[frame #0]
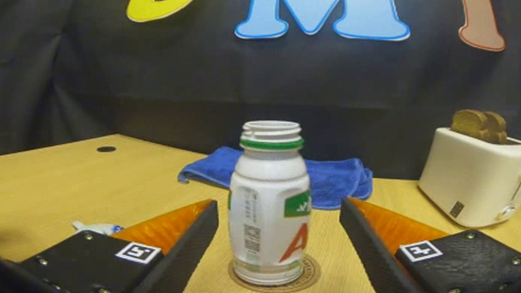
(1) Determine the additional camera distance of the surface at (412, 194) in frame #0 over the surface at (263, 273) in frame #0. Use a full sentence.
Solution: The distance from the camera to the surface at (412, 194) in frame #0 exceeds that to the surface at (263, 273) in frame #0 by 19.6 cm.
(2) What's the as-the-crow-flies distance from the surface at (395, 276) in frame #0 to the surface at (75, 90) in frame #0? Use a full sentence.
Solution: Measured in 3D, the distance from the surface at (395, 276) in frame #0 to the surface at (75, 90) in frame #0 is 92.0 cm.
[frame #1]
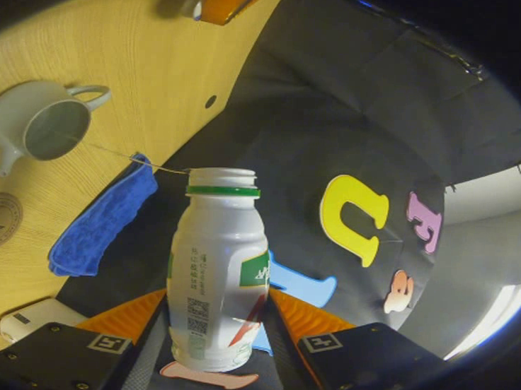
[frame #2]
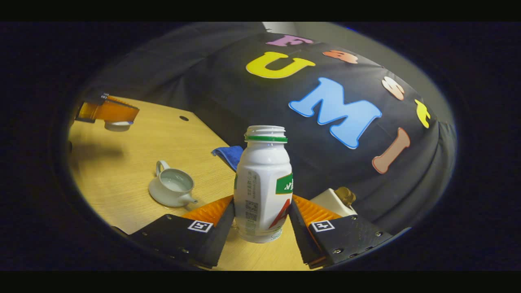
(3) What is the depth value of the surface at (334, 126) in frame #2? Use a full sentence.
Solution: From where the picture was taken, the surface at (334, 126) in frame #2 is about 45.9 cm away.
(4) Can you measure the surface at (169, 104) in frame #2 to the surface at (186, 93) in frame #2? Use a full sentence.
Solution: The Euclidean distance from the surface at (169, 104) in frame #2 to the surface at (186, 93) in frame #2 measures 14.3 cm.
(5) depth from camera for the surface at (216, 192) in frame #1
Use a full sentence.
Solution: Measured from the camera, the surface at (216, 192) in frame #1 is 10.6 cm away.
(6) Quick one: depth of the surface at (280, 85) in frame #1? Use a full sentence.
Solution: The surface at (280, 85) in frame #1 has a depth from the camera of 79.3 cm.
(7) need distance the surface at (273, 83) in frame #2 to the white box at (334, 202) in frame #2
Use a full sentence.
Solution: Taking depth into account, the surface at (273, 83) in frame #2 and the white box at (334, 202) in frame #2 are 60.2 cm apart.
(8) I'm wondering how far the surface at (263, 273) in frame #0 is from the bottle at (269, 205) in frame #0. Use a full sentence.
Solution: The straight-line distance between the bottle at (269, 205) in frame #0 and the surface at (263, 273) in frame #0 is 7.6 cm.
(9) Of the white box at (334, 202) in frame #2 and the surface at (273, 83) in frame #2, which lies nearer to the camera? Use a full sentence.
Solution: The nearer to the camera, of the white box at (334, 202) in frame #2 and the surface at (273, 83) in frame #2, is the white box at (334, 202) in frame #2.
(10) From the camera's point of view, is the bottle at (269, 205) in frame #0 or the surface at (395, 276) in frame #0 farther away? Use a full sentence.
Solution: Looking at the surface at (395, 276) in frame #0 and the bottle at (269, 205) in frame #0, the one further back is the bottle at (269, 205) in frame #0.
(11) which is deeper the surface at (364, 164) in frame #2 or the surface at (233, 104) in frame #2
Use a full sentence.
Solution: Of the pair the surface at (364, 164) in frame #2 and the surface at (233, 104) in frame #2, the one farther out is the surface at (233, 104) in frame #2.
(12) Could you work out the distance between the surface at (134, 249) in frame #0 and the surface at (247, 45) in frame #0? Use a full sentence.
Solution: The distance of the surface at (134, 249) in frame #0 from the surface at (247, 45) in frame #0 is about 49.9 cm.
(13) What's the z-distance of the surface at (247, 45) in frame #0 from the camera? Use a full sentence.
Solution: The scene depth at the surface at (247, 45) in frame #0 is 48.6 cm.
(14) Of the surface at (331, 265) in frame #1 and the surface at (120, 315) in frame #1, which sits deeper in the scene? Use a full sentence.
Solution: As for the surface at (331, 265) in frame #1 and the surface at (120, 315) in frame #1, the farther away is the surface at (331, 265) in frame #1.
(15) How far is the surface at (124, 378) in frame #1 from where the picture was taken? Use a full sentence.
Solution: Seen from the camera, the surface at (124, 378) in frame #1 lies at a depth of 4.2 cm.
